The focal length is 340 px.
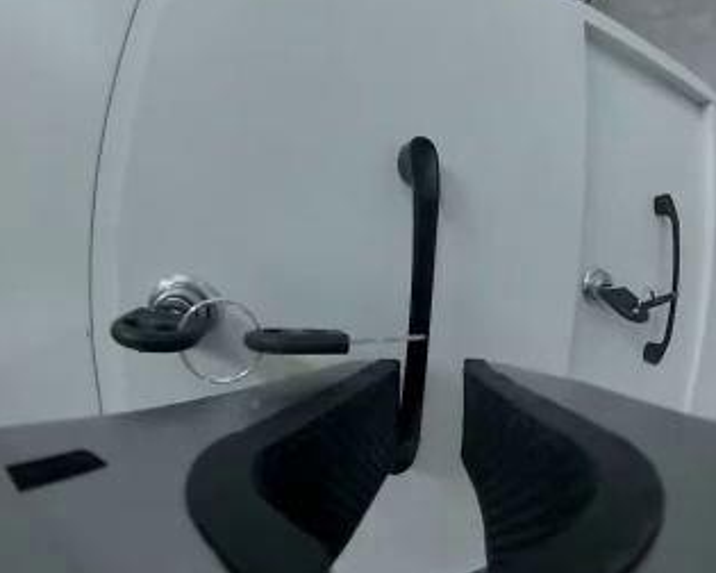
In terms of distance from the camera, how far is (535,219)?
0.405ft

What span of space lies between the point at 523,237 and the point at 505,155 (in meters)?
0.034

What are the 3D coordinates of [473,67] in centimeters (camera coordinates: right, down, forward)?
(4.3, -8.4, 10.8)

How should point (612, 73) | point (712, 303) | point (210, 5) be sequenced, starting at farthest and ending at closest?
point (712, 303), point (612, 73), point (210, 5)

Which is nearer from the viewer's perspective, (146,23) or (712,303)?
(146,23)

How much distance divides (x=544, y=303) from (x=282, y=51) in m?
0.142

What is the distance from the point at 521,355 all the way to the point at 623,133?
0.154 meters

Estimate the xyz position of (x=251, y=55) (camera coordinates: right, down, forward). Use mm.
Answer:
(-41, -78, 103)

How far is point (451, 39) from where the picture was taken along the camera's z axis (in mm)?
105

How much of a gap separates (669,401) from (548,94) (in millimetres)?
255

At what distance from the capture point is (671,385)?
0.663 feet

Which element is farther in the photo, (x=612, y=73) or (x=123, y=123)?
(x=612, y=73)

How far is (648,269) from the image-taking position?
0.178 meters

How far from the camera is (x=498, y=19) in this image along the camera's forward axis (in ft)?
0.343

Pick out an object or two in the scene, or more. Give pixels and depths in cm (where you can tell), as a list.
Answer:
- black bar handle (419, 258)
- drawer (292, 110): 10.8 cm
- lock (173, 305)
- key (296, 344)

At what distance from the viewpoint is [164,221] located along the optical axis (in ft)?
0.380

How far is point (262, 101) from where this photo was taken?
4.22 inches

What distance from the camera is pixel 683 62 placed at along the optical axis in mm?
222
